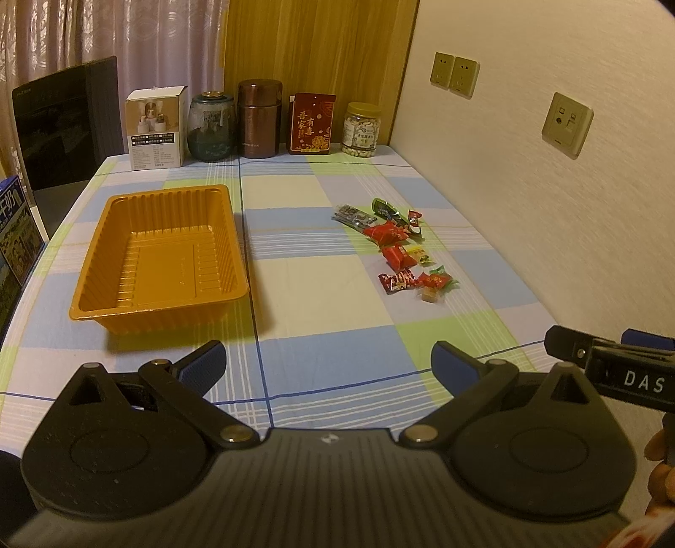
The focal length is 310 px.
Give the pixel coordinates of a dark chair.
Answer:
(59, 127)

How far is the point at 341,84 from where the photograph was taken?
2.530 feet

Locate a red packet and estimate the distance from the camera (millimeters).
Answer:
[311,124], 739 millimeters

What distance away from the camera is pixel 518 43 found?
1.316ft

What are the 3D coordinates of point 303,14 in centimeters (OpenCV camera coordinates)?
(-6.5, -64.3, 60.9)

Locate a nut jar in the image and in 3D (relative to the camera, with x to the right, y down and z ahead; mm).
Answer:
(360, 130), at (84, -362, 780)

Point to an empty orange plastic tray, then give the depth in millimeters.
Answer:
[106,301], 332 millimeters

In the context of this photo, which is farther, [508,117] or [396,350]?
[508,117]

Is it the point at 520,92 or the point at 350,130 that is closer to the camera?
the point at 520,92

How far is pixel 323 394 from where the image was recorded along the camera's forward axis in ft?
1.036

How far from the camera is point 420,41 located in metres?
0.682

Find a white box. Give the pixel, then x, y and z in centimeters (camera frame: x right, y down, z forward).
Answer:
(155, 127), at (-39.2, -31.9, 58.8)

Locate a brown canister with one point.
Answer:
(258,120)

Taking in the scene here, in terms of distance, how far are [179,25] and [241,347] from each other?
1573 millimetres

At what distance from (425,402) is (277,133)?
2.288ft

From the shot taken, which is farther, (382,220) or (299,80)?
(299,80)

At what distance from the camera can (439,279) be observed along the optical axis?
0.450 metres

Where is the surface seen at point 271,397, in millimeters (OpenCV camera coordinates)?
(-60, 135, 306)

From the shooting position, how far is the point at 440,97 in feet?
2.189

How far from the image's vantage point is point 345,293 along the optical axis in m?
0.435

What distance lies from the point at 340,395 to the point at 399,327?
0.127 metres

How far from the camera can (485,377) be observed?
82 mm

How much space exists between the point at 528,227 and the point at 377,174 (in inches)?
15.47
